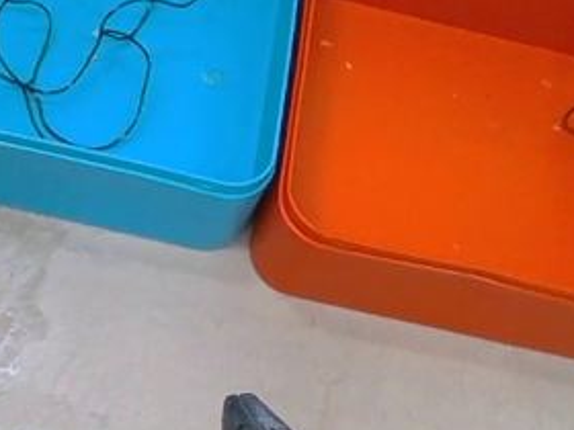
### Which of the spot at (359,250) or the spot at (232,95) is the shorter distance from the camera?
spot at (359,250)

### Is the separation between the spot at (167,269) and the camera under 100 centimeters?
Yes.

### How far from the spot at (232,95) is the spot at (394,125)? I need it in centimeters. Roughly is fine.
9

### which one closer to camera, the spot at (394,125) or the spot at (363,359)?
spot at (363,359)

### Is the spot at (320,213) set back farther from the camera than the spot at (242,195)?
Yes.

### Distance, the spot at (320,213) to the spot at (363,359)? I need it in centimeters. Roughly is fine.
7

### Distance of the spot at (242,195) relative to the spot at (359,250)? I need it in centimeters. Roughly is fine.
5

